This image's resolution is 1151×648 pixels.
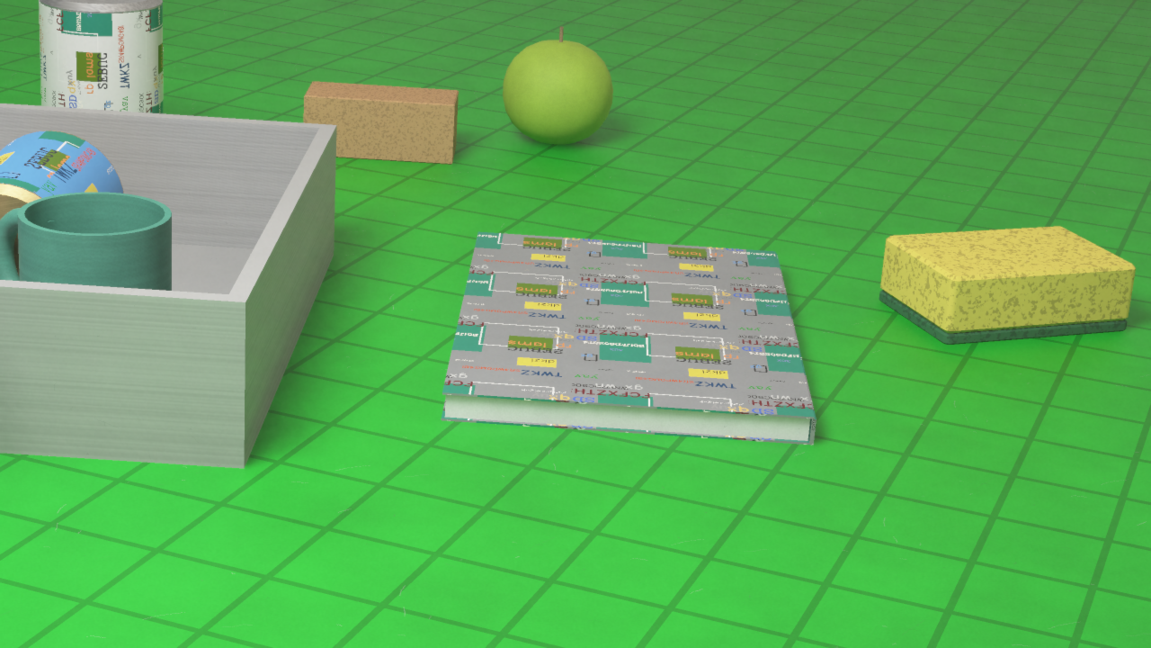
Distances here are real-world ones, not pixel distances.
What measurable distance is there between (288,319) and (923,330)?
1.126 ft

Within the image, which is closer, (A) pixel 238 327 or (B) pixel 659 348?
(A) pixel 238 327

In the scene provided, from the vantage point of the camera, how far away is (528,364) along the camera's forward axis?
975 mm

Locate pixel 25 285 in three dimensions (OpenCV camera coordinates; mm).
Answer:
(-228, -16, 852)

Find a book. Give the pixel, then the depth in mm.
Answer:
(628, 340), 1014 mm

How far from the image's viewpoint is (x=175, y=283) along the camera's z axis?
1084mm

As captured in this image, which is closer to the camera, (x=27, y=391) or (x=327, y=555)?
(x=327, y=555)

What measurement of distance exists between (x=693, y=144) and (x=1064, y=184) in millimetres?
256

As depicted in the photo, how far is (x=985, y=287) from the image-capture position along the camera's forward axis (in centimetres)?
107.3

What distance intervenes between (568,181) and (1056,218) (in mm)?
315

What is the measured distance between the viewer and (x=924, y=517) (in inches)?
34.31

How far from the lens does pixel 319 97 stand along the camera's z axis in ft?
4.382

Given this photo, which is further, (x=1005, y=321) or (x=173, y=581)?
(x=1005, y=321)

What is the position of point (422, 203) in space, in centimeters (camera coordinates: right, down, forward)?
(-9.4, -7.4, 126.2)

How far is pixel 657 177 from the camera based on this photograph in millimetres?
1353

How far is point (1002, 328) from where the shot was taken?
1087 millimetres

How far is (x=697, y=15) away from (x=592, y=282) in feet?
2.749

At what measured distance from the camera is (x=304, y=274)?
3.391 feet

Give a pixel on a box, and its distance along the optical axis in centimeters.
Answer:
(387, 121), 134.1 centimeters
